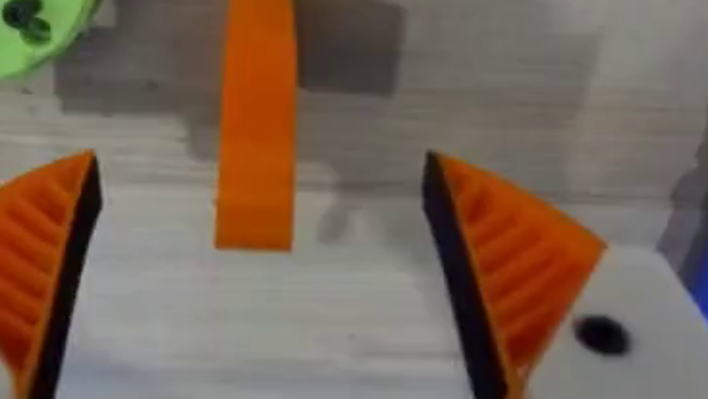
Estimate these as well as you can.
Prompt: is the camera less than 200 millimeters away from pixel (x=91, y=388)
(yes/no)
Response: no

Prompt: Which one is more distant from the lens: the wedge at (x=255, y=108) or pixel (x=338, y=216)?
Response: pixel (x=338, y=216)

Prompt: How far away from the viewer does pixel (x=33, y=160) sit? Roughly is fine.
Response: 252 millimeters

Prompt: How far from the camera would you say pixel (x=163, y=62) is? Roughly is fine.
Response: 236 millimeters

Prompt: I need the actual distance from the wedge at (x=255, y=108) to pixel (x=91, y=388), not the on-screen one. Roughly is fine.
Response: 212 millimeters

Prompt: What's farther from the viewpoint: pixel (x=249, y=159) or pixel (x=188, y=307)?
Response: pixel (x=188, y=307)

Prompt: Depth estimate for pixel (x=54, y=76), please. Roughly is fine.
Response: 234 millimeters

